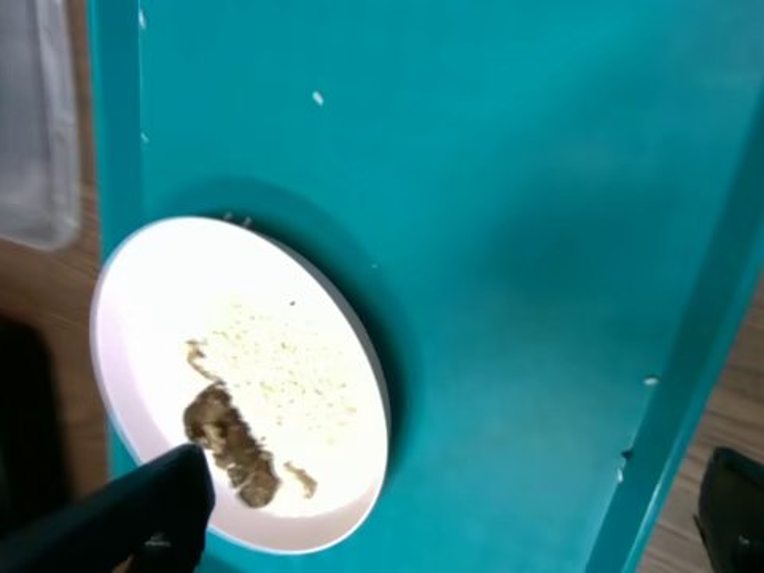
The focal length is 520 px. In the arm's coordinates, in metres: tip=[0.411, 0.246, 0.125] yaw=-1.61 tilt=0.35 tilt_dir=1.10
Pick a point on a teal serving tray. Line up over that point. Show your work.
Teal serving tray: pixel (519, 158)
Where the gripper would land: (554, 288)
Error right in the picture ≈ -0.016 m
Error up in the picture ≈ 0.051 m
Picture right, in the arm's axes = (cos(yaw), sin(yaw)) = (cos(-1.61), sin(-1.61)) = (-0.039, -0.999)
Picture up, in the arm's axes = (-sin(yaw), cos(yaw)) = (0.999, -0.039)
Move = error right * picture right + error up * picture up = -0.016 * (-0.039, -0.999) + 0.051 * (0.999, -0.039) = (0.052, 0.014) m
Target = tip + move = (0.411, 0.246) + (0.052, 0.014) = (0.463, 0.260) m
Distance to move = sqrt(0.052^2 + 0.014^2) = 0.054 m
Lined up before moving (within 0.02 m)? 0.054 >= 0.02, so no
